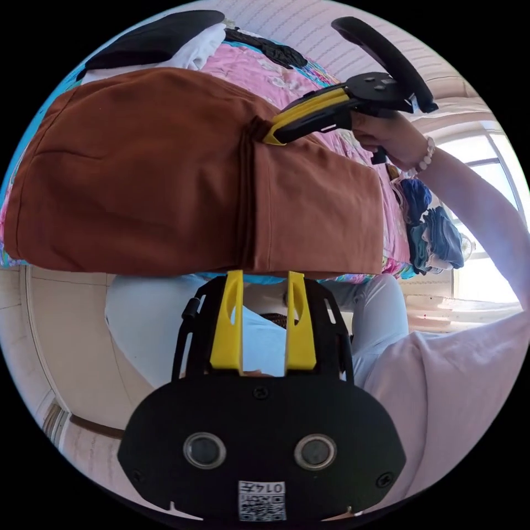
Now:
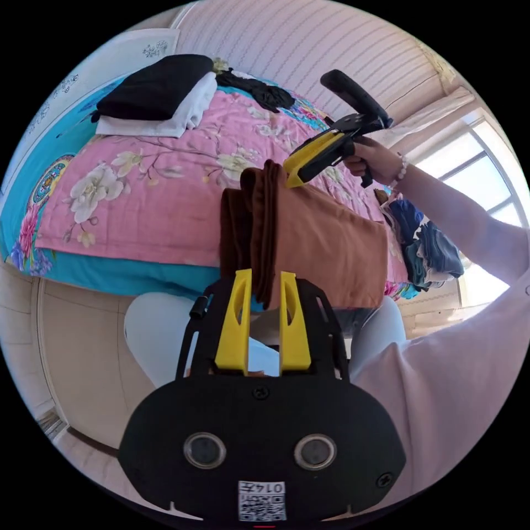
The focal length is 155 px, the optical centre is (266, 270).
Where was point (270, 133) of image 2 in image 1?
[283, 86]
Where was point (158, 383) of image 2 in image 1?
[154, 384]
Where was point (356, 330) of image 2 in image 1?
[358, 308]
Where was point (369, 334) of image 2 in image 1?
[374, 313]
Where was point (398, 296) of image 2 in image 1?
[398, 275]
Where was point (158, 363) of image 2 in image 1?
[151, 359]
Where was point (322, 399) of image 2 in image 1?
on the gripper
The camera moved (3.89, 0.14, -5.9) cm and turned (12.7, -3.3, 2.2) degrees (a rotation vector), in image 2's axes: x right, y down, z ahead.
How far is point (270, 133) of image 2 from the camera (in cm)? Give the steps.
Same point in image 1: (283, 86)
Lens distortion: too large to triangulate
Estimated depth ≈ 44.0 cm
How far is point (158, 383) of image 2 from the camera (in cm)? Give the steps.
Same point in image 1: (154, 384)
Lens distortion: too large to triangulate
Estimated depth ≈ 17.1 cm
